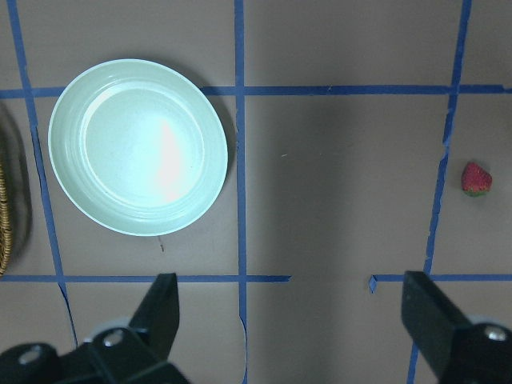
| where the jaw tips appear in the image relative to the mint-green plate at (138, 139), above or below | Below |
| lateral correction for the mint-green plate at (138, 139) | Left |
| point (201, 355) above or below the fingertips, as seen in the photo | Below |
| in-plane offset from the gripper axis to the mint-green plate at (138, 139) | Left by 16.0 cm / up by 4.0 cm |
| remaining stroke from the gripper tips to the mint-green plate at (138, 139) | 27.9 cm |
